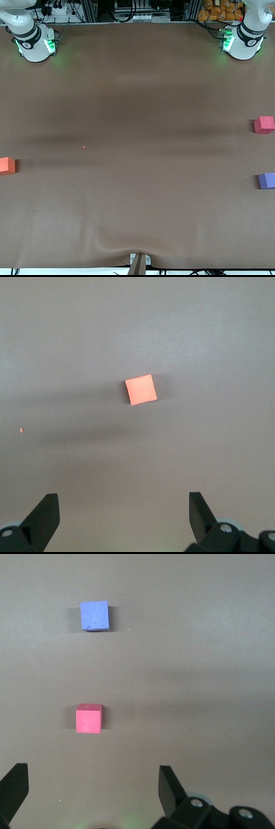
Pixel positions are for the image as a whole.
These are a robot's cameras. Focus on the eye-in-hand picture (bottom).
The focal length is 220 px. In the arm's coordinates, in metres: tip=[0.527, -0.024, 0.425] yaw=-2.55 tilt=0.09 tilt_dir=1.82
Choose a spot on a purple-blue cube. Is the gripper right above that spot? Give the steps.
Purple-blue cube: pixel (94, 614)
Going straight down, the gripper lands at: (108, 689)
Error right in the picture ≈ -0.026 m
Error up in the picture ≈ 0.180 m
Picture right, in the arm's axes = (cos(yaw), sin(yaw)) = (cos(-2.55), sin(-2.55)) = (-0.830, -0.558)
Picture up, in the arm's axes = (-sin(yaw), cos(yaw)) = (0.558, -0.830)
Move = error right × picture right + error up × picture up = -0.026 × (-0.830, -0.558) + 0.180 × (0.558, -0.830) = (0.122, -0.135) m
New position = tip + move = (0.527, -0.024) + (0.122, -0.135) = (0.649, -0.159) m
Distance to move = √(0.122² + (-0.135)²) = 0.182 m
Lined up (within 0.02 m)? 0.182 ≥ 0.02, so no
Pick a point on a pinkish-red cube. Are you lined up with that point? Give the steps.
Pinkish-red cube: pixel (89, 718)
Going straight down, the gripper lands at: (108, 689)
Error right in the picture ≈ -0.048 m
Error up in the picture ≈ -0.062 m
Picture right, in the arm's axes = (cos(yaw), sin(yaw)) = (cos(-2.55), sin(-2.55)) = (-0.830, -0.558)
Picture up, in the arm's axes = (-sin(yaw), cos(yaw)) = (0.558, -0.830)
Move = error right × picture right + error up × picture up = -0.048 × (-0.830, -0.558) + (-0.062) × (0.558, -0.830) = (0.005, 0.078) m
New position = tip + move = (0.527, -0.024) + (0.005, 0.078) = (0.532, 0.054) m
Distance to move = √(0.005² + 0.078²) = 0.078 m
Lined up (within 0.02 m)? 0.078 ≥ 0.02, so no
